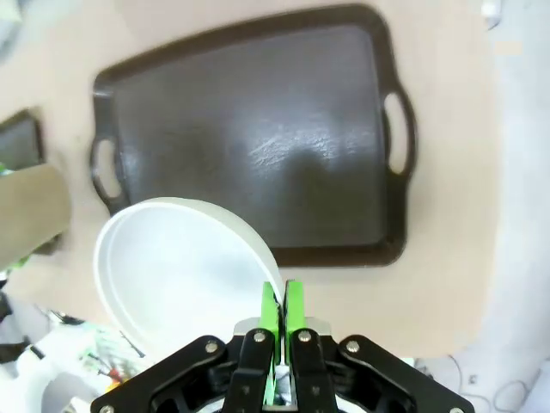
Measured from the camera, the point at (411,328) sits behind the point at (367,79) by 0.070 metres.
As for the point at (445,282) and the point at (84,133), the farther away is the point at (84,133).
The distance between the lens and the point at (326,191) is 0.349 metres.
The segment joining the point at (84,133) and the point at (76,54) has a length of 0.137 metres.
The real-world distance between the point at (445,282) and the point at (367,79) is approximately 0.261 metres.
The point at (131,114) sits 0.383 metres from the camera.
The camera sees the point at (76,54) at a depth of 0.384 metres.
